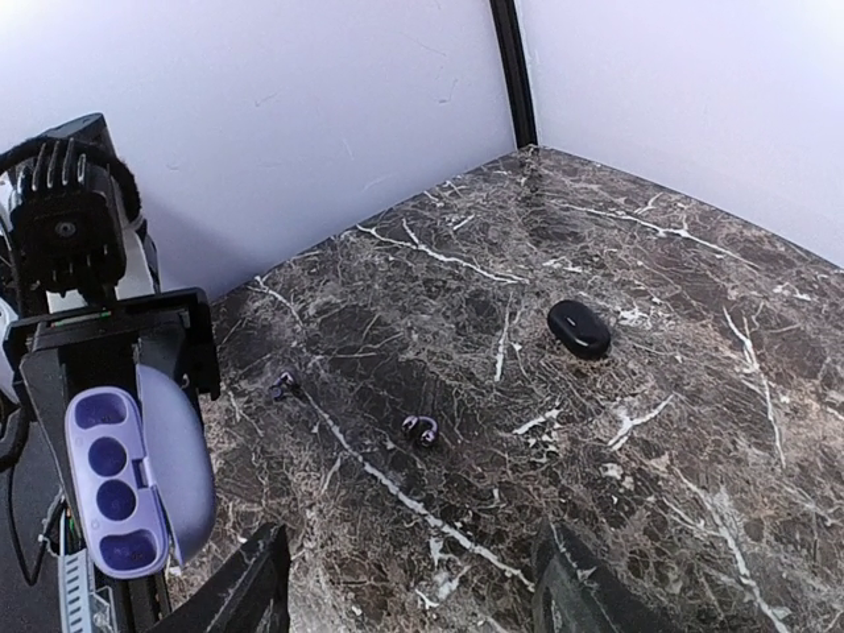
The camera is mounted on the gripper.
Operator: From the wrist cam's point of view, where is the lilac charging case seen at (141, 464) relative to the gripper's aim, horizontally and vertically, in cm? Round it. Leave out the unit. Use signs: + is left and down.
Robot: [+8, +0]
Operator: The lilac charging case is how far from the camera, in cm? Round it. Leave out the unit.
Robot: 11
